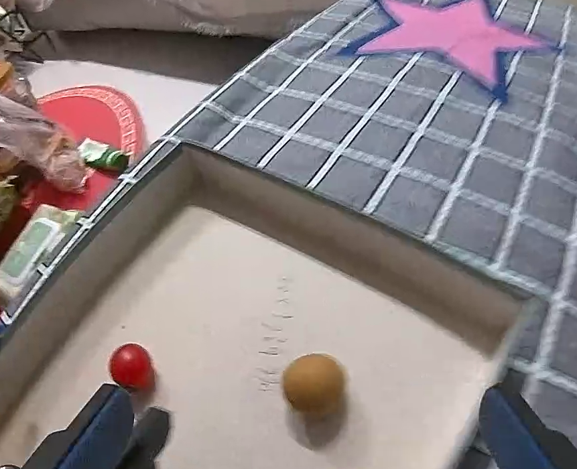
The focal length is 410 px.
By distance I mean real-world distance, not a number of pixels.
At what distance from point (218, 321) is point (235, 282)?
0.02 metres

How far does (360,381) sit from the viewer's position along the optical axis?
0.17 meters

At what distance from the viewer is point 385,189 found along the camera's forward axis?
0.24 meters

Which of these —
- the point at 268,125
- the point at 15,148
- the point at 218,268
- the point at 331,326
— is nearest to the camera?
the point at 331,326

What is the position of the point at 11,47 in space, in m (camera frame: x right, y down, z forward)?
(-1.656, -1.157, 1.878)

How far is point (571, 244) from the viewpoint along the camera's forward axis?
19.4 cm

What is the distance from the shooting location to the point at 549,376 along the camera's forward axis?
156mm

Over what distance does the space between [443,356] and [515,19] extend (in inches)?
15.11

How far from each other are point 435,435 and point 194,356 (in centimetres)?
11.8

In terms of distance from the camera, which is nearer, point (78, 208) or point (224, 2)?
point (78, 208)

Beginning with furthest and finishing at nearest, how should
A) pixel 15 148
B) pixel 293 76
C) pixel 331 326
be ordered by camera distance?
pixel 15 148
pixel 293 76
pixel 331 326

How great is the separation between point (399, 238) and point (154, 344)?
132 millimetres

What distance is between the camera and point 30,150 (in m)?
0.55

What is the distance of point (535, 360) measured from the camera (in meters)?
0.16

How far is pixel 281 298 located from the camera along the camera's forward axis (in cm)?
20.3

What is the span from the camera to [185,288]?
8.52 inches

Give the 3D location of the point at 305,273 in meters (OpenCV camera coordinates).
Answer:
(0.009, 0.020, 0.209)

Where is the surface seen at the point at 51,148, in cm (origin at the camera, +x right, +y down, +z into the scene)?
(-37.6, -14.4, 56.9)

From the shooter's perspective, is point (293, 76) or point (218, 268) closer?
point (218, 268)

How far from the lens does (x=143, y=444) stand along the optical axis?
11.8 centimetres

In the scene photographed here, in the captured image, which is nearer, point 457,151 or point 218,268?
point 218,268

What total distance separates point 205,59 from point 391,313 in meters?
1.49

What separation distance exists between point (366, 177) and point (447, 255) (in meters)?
0.09
